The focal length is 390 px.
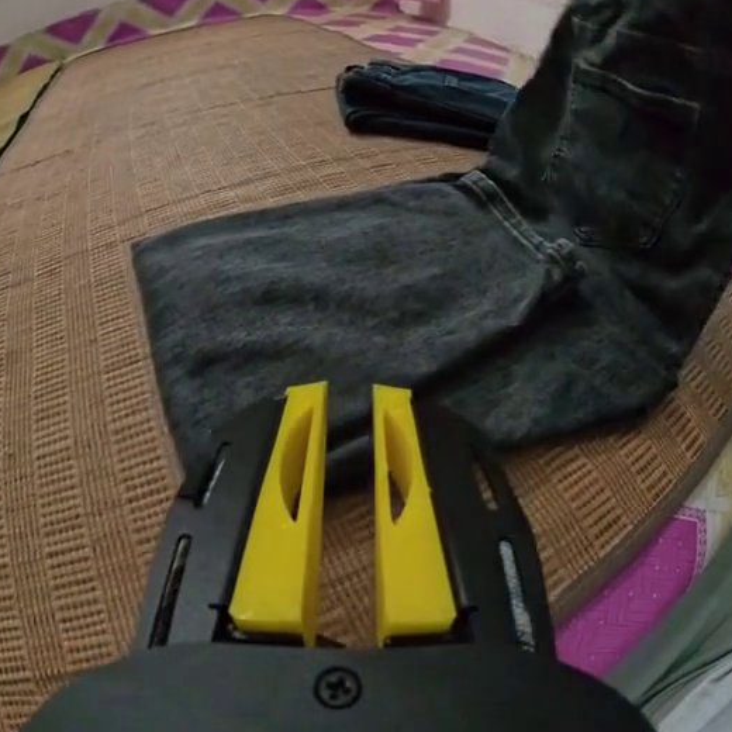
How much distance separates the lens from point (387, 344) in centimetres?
26.2

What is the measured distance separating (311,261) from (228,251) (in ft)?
0.213

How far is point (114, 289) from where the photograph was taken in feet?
0.982

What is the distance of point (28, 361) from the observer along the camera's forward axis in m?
0.251

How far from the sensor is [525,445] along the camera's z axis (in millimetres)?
248

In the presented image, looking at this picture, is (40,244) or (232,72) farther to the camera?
(232,72)

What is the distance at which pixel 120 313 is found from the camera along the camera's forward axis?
28.5cm

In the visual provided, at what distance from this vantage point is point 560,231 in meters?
0.363

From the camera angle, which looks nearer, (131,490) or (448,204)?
(131,490)

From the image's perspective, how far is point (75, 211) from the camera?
0.364 metres

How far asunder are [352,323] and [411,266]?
0.074 metres

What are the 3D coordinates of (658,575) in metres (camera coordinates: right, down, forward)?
(0.205, 0.142, 0.207)

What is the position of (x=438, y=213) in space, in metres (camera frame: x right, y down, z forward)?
(0.066, -0.139, 0.343)

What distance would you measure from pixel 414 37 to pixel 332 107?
0.919 m

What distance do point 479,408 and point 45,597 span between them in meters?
0.298

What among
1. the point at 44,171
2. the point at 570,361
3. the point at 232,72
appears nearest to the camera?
the point at 570,361

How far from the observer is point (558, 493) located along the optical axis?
233 mm

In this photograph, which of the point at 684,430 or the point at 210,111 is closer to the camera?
the point at 684,430

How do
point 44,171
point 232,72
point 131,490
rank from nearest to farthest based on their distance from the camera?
point 131,490, point 44,171, point 232,72

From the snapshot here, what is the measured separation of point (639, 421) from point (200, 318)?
337 millimetres

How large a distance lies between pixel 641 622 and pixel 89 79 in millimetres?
1437

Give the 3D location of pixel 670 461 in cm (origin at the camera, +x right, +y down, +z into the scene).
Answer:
(24.2, 7.2, 25.3)

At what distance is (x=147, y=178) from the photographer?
15.87 inches
